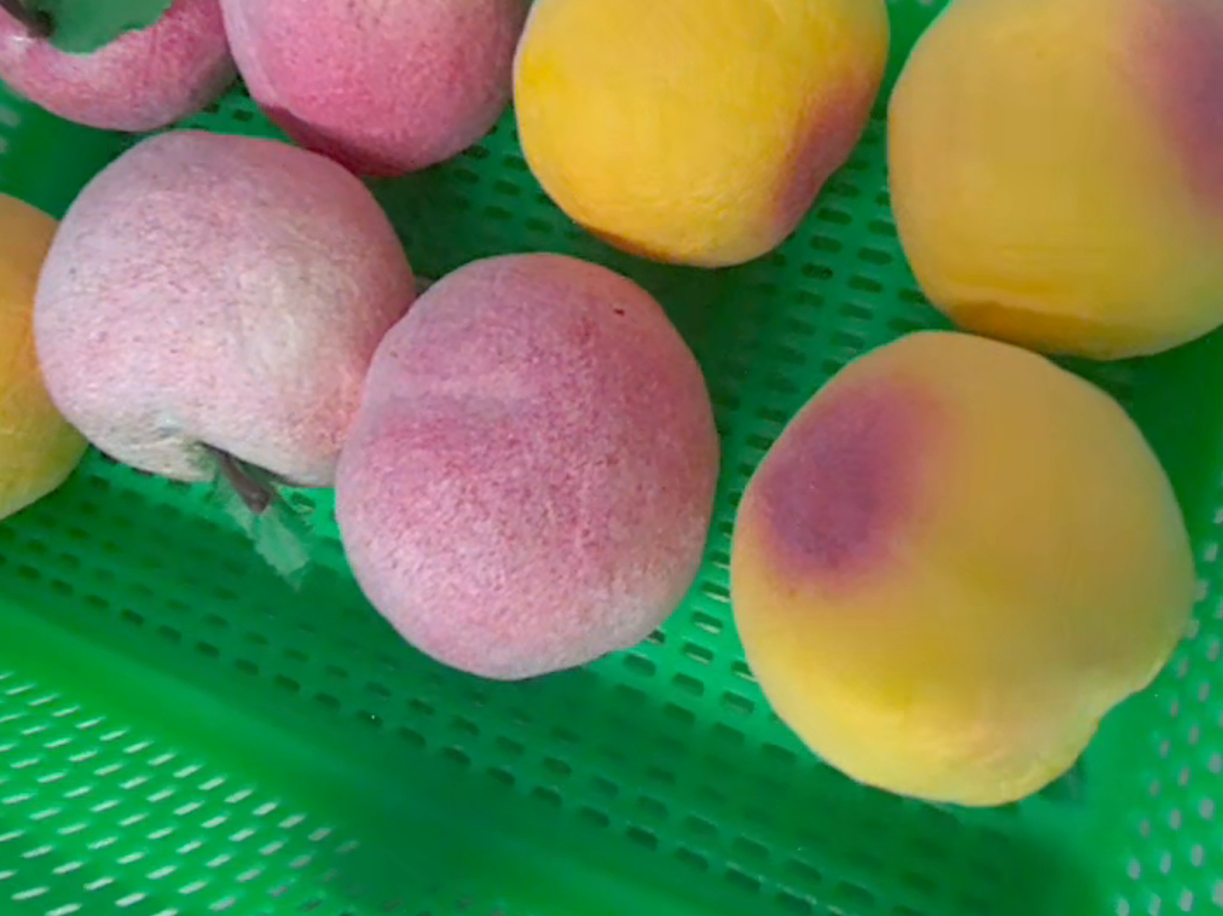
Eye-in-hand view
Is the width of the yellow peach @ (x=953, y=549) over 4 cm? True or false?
True.
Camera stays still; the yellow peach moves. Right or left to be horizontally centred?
Left.
